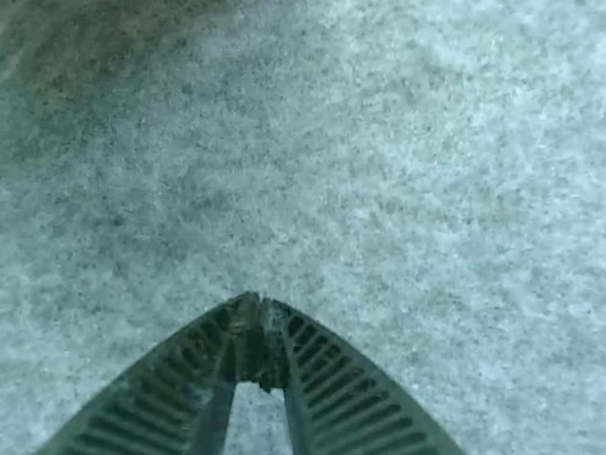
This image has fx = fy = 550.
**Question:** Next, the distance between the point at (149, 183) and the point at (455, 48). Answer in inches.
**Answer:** ~3.9 in.

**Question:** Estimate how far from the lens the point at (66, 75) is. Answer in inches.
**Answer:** ~7.1 in.

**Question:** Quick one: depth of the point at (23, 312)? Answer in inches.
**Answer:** ~6.4 in.

